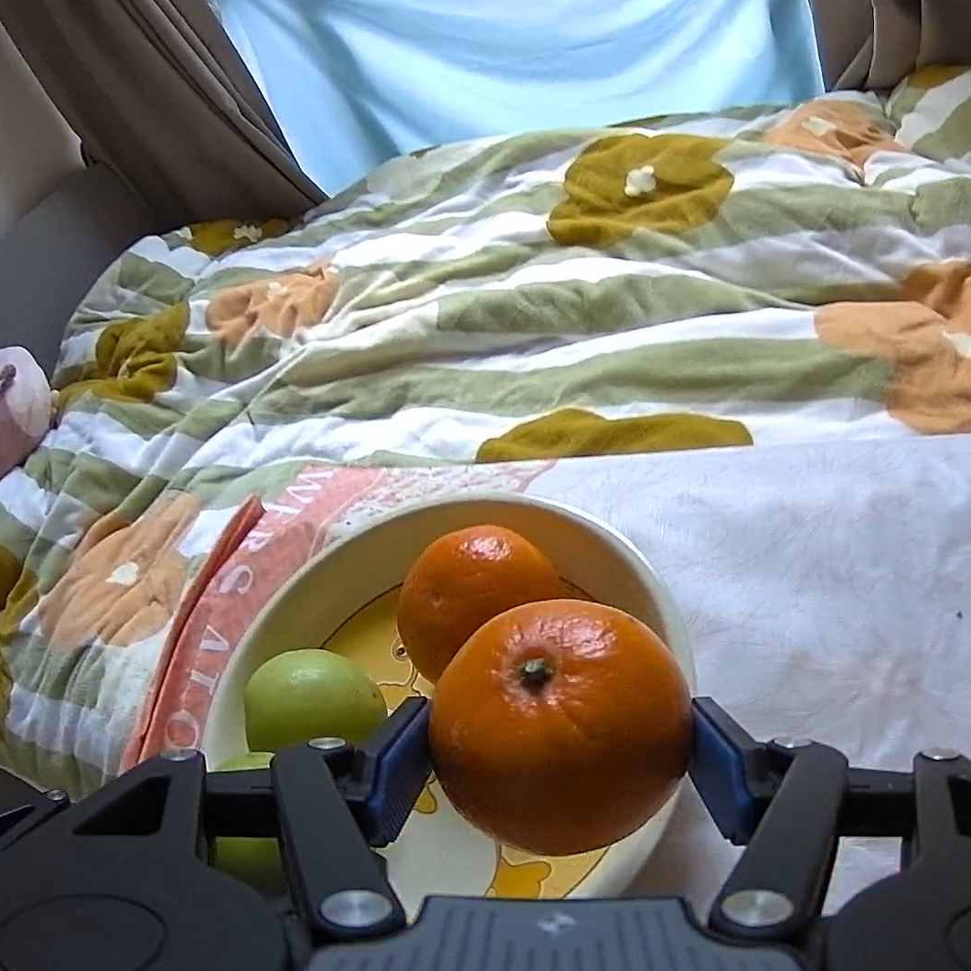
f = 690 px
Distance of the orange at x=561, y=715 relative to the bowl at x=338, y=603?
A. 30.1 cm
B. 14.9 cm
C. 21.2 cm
C. 21.2 cm

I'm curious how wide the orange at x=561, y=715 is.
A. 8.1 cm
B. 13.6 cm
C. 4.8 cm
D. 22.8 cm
C. 4.8 cm

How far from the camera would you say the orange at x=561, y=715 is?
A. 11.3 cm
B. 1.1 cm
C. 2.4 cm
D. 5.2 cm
A. 11.3 cm

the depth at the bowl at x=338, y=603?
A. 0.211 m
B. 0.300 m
B. 0.300 m

